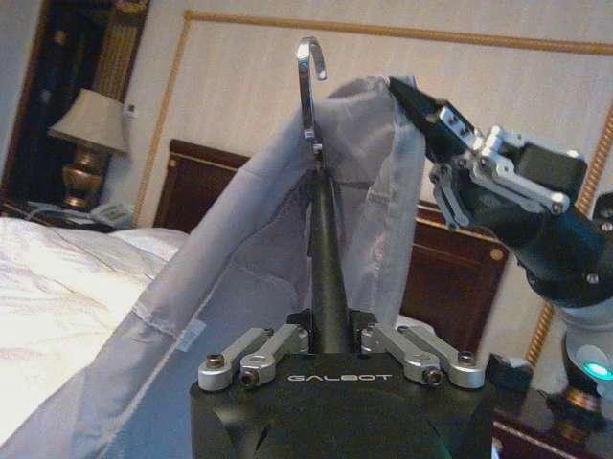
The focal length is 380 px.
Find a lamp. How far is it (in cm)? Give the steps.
Pixel: (90, 124)
Opposite edges: (63, 181), (112, 99)
Size in the image = √((112 - 63)² + (181 - 99)²) = 96 px
Real size ≈ 59.2 cm
Depth = focal length · real size / size in the image = 380 · 59.2 / 96 = 234.3 cm
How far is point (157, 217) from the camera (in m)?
2.31
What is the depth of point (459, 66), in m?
1.75
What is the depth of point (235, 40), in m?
2.24
